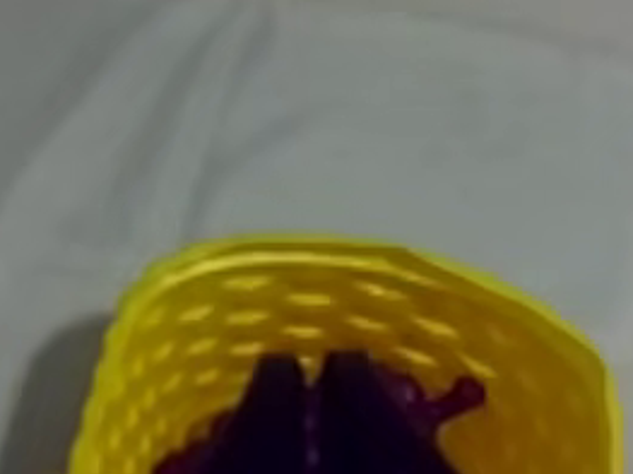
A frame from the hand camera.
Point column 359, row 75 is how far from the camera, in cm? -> About 56.7 centimetres from the camera.
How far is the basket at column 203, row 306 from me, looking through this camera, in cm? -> The depth is 37.3 centimetres.
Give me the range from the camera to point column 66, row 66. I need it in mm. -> Approximately 552 millimetres.
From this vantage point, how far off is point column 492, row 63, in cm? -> Its depth is about 58.6 centimetres.
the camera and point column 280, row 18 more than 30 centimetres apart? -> Yes
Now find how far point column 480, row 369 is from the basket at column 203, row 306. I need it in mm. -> I'd say 119 millimetres.
